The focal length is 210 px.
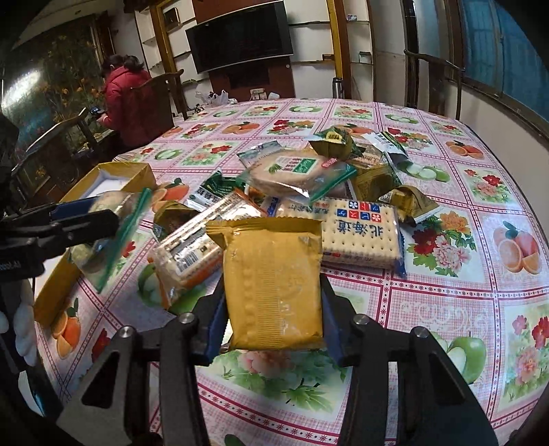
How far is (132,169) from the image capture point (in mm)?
318

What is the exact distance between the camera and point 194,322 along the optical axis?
69 millimetres

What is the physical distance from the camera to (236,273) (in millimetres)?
90

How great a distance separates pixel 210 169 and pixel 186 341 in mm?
286

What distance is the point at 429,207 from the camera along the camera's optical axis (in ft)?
0.51

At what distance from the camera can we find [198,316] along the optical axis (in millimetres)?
74

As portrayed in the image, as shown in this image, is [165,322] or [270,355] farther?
[165,322]

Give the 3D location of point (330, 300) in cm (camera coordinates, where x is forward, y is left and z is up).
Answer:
(8.5, -2.5, -3.2)

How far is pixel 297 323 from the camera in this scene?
0.267 feet

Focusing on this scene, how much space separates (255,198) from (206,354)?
181 mm

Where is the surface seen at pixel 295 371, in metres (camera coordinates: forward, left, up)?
(0.112, -0.015, -0.092)

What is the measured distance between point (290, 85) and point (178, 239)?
94.79 inches

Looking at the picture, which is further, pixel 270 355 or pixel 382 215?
pixel 382 215

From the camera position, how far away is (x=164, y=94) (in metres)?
1.03

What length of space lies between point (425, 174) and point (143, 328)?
0.37 meters

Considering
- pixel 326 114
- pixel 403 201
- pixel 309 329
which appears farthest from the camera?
pixel 326 114

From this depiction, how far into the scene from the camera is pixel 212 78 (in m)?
2.10

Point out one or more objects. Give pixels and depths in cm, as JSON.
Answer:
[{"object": "plain yellow snack packet", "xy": [275, 274], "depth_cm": 9.0}, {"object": "red jacket", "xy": [127, 100], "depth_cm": 93.4}, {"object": "box", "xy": [117, 172], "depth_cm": 34.2}]
